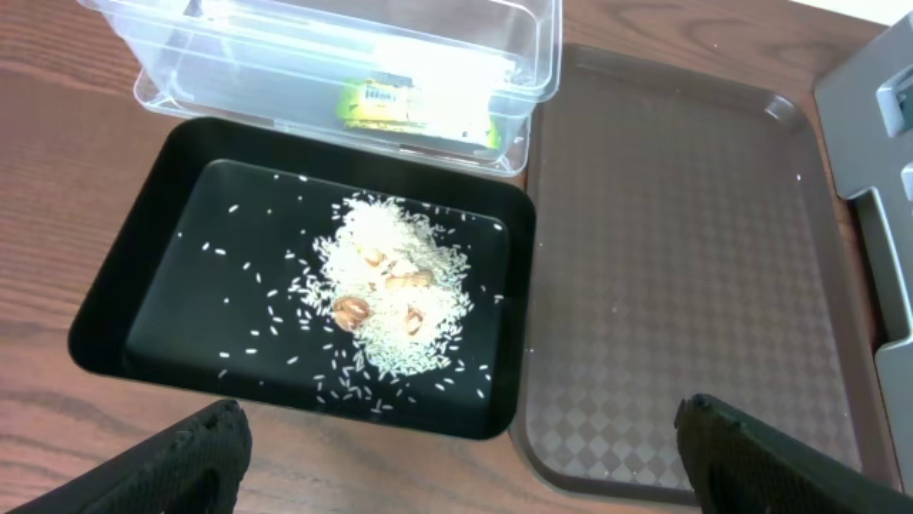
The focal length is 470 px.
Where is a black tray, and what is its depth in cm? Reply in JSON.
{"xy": [157, 326], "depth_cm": 31.3}
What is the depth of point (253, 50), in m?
0.31
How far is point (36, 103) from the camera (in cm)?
36.4
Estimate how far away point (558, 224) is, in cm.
39.7
